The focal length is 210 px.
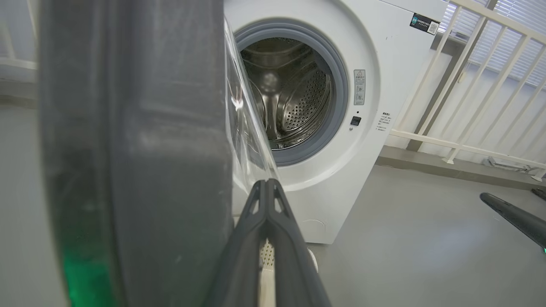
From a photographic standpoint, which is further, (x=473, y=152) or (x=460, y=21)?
(x=473, y=152)

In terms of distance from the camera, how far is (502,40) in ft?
3.514

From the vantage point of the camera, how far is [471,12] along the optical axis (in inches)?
40.41

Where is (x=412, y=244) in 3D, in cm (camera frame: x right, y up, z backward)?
(55.7, -37.5, -81.9)

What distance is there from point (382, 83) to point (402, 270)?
0.638 m

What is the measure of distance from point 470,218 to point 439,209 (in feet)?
0.528

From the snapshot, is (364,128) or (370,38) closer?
(370,38)

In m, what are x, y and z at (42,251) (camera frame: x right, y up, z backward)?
(-0.599, -0.270, -0.531)

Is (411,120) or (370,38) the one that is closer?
(370,38)

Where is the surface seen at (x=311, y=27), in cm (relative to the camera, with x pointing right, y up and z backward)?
(8.0, 23.8, -41.4)

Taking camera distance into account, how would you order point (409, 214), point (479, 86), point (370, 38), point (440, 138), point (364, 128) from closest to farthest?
point (370, 38) < point (364, 128) < point (409, 214) < point (479, 86) < point (440, 138)

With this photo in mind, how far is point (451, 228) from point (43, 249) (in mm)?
1491

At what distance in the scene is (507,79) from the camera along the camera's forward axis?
3.801 feet

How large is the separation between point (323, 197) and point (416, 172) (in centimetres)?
114.8

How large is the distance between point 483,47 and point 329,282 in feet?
4.790

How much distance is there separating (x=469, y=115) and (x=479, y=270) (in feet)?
3.220

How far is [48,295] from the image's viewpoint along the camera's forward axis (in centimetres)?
45.1

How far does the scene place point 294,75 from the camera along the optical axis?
0.752 m

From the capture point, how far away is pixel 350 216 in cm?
90.1

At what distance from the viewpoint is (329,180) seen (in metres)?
0.587

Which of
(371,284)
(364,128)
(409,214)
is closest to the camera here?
(364,128)

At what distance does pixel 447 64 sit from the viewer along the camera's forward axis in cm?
122.3

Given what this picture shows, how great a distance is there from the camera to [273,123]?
836 mm
